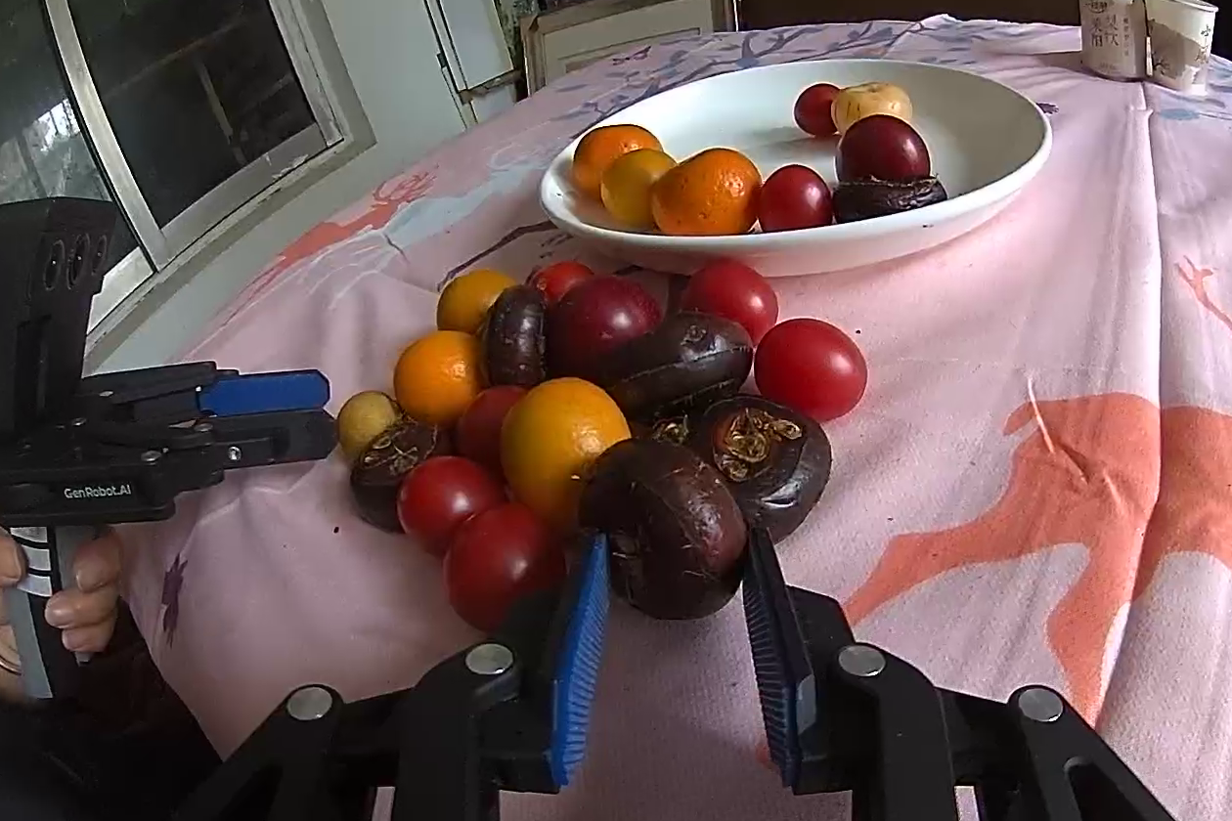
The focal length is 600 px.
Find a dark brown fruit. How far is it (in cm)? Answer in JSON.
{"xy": [669, 527], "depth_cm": 11.1}
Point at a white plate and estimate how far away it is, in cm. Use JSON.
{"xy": [996, 199], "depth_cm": 18.3}
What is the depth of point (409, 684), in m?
0.12
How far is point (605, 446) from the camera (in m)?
0.14
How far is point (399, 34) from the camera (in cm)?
122.0
